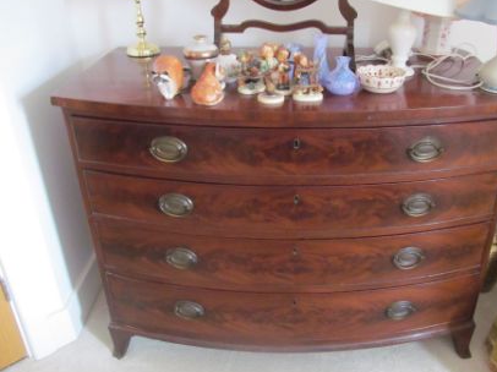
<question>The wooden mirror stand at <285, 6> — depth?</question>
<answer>around 6 ft</answer>
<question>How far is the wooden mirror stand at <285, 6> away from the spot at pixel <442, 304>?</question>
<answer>around 3 ft</answer>
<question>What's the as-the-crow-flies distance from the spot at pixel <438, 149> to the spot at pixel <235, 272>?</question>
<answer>around 2 ft</answer>
